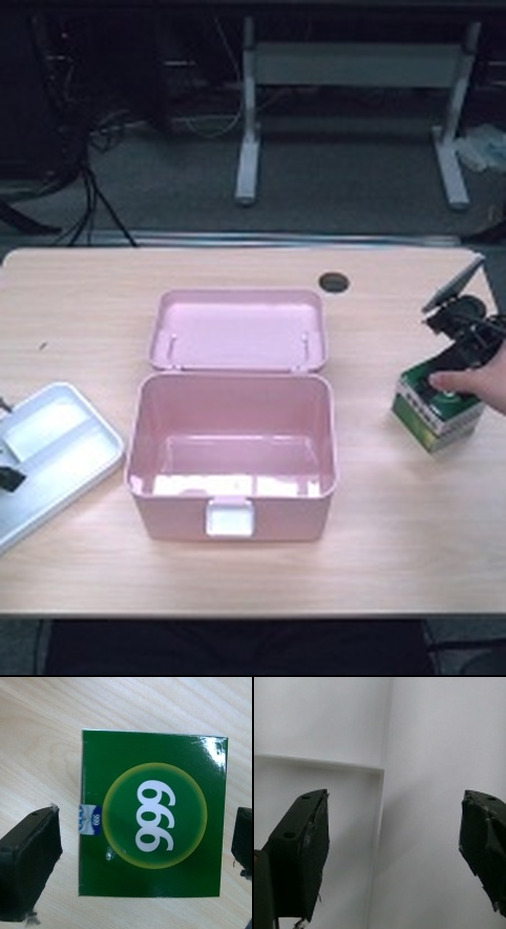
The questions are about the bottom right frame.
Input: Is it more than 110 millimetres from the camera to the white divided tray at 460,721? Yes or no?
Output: yes
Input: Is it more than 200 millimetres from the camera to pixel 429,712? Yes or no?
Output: no
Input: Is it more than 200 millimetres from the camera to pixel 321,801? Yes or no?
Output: no
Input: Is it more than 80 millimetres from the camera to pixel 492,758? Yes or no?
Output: yes
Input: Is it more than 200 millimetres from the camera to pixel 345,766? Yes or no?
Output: no
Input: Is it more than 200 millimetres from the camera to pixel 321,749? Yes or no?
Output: no
